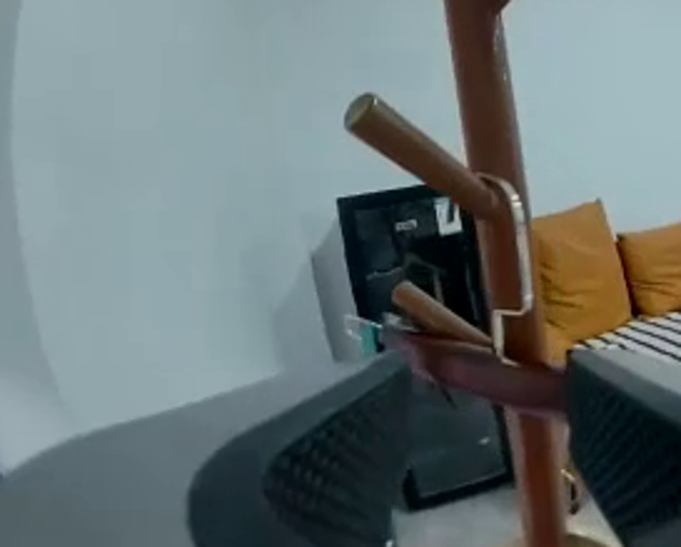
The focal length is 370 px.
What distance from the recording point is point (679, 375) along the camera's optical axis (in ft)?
0.195

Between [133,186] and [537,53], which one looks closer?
[133,186]

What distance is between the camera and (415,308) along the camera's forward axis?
0.841 ft

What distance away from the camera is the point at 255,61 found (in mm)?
1413

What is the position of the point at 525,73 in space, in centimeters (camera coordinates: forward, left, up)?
(125.0, -72.0, 80.6)

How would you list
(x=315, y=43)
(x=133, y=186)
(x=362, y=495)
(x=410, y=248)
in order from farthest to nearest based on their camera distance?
(x=315, y=43) > (x=410, y=248) > (x=133, y=186) > (x=362, y=495)

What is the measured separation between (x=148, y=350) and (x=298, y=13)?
133.2 cm

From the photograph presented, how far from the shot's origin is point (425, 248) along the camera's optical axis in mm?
1087

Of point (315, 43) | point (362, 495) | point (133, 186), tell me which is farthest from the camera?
point (315, 43)

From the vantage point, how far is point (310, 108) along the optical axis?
1.416 m

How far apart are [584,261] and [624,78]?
891mm

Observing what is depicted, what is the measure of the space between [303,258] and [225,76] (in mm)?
696

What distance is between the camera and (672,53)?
1.100m

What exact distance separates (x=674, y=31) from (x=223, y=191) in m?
2.119

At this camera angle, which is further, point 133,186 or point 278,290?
point 278,290

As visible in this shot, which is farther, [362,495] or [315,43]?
[315,43]

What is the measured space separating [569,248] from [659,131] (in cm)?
79.3

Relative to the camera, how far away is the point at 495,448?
4.131ft

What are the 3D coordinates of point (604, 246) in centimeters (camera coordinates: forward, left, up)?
(121.6, -99.9, 6.1)

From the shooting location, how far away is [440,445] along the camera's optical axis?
1349 mm

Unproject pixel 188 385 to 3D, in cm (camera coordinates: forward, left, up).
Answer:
(82.3, 31.6, -23.4)

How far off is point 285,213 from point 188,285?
2.200 feet

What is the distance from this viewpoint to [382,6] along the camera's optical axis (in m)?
1.288
